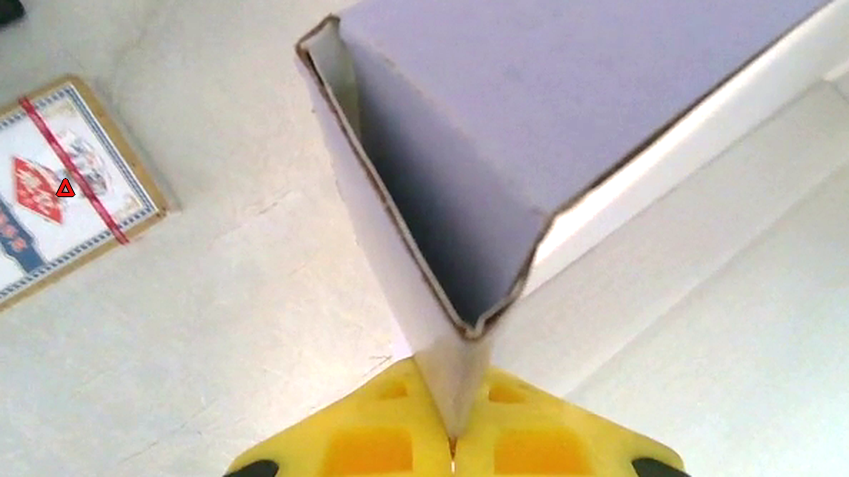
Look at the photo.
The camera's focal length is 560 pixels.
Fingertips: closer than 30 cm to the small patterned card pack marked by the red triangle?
Yes.
